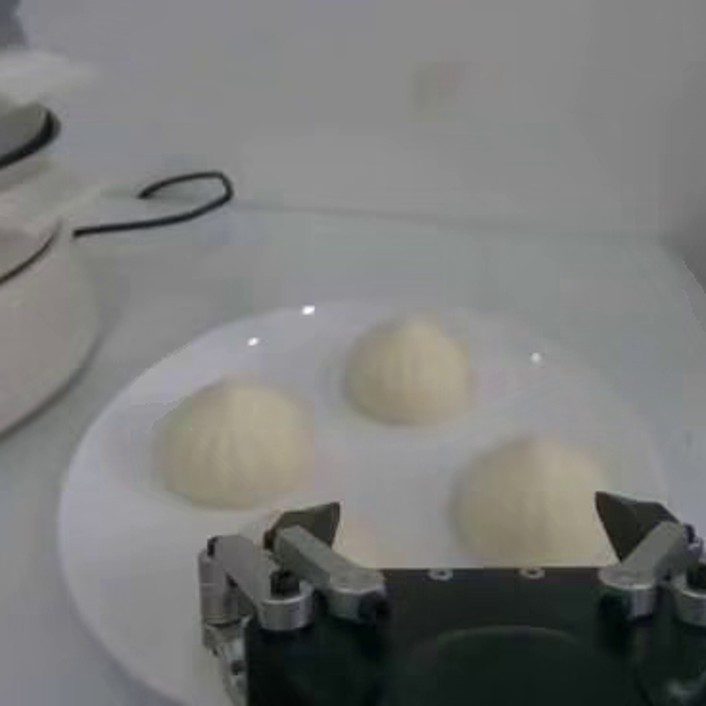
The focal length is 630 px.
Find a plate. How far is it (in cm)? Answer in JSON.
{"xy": [133, 530], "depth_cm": 31.6}
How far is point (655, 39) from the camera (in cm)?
57.2
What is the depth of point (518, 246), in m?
0.691
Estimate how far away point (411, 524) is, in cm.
34.8
